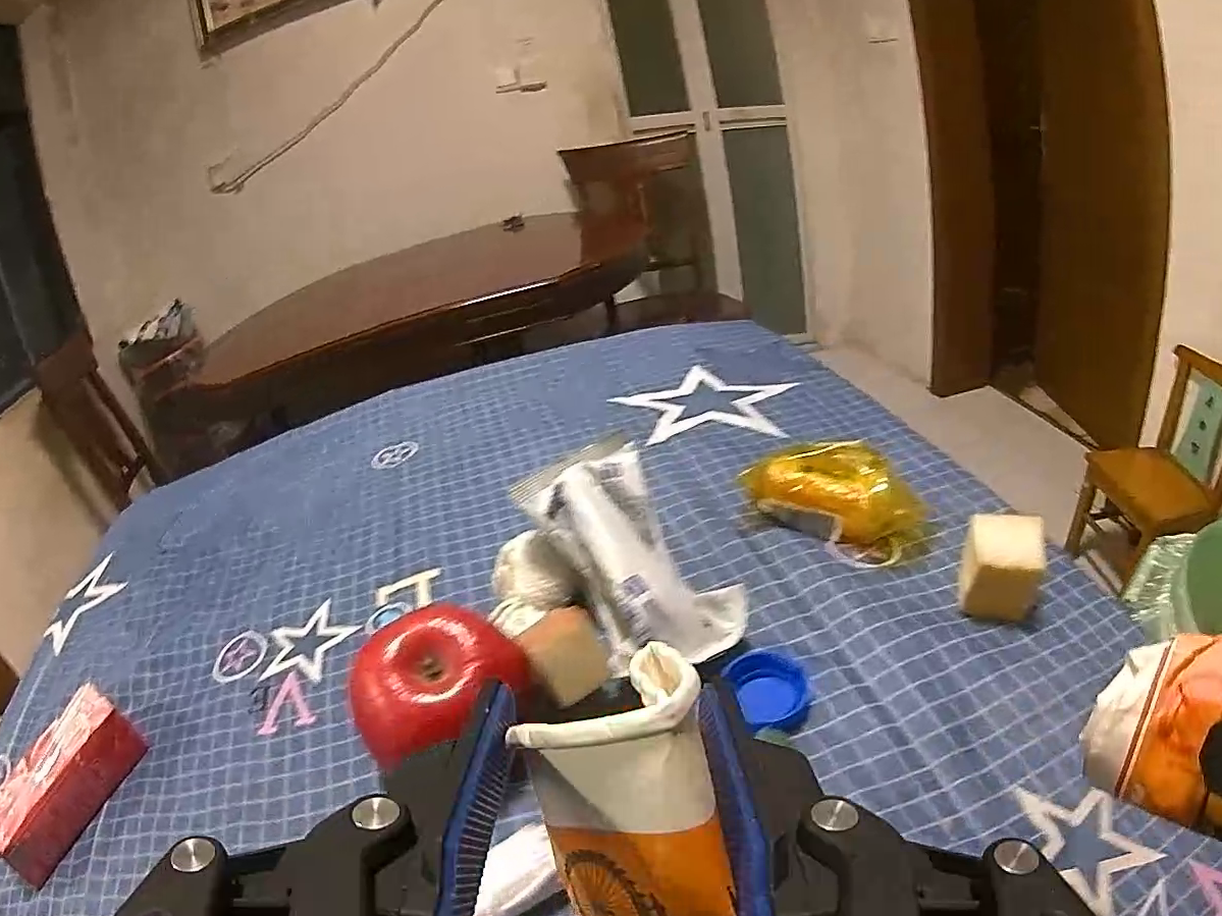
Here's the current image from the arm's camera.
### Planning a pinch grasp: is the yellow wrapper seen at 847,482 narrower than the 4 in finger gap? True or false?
True

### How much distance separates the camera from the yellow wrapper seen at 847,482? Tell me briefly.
The camera is separated from the yellow wrapper seen at 847,482 by 32.9 cm.

